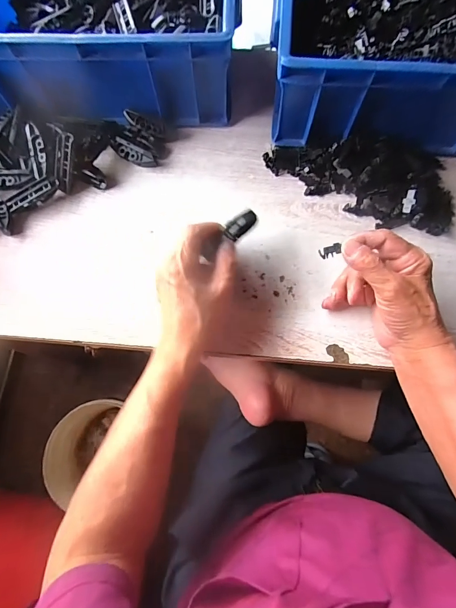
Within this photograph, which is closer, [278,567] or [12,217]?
[278,567]

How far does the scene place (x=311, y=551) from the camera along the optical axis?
1.057 ft

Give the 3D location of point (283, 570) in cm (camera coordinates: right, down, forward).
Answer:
(4.9, 23.8, 31.2)

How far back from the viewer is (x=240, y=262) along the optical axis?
423mm

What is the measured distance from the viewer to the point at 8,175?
445 mm

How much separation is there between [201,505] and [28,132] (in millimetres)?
532

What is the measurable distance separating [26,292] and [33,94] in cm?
24.6

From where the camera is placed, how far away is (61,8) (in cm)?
45.8

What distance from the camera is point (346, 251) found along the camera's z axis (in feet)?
1.085

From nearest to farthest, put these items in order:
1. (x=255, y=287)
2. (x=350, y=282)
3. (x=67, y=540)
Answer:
(x=67, y=540)
(x=350, y=282)
(x=255, y=287)

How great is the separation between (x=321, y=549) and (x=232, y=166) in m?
0.442

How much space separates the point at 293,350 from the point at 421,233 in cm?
22.3

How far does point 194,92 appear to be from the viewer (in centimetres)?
43.3

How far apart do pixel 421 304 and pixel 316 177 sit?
226mm

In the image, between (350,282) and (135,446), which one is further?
(350,282)

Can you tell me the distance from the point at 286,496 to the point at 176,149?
466 mm

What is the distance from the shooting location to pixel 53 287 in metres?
0.436

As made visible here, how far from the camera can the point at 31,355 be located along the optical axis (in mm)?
1132

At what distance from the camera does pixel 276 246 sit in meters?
0.432

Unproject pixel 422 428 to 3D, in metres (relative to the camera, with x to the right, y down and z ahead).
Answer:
(0.193, 0.123, 0.346)

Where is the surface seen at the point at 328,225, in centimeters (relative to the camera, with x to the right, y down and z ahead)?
(12.7, -10.0, 44.4)

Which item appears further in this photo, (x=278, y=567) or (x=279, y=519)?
(x=279, y=519)

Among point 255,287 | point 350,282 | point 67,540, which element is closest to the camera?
point 67,540
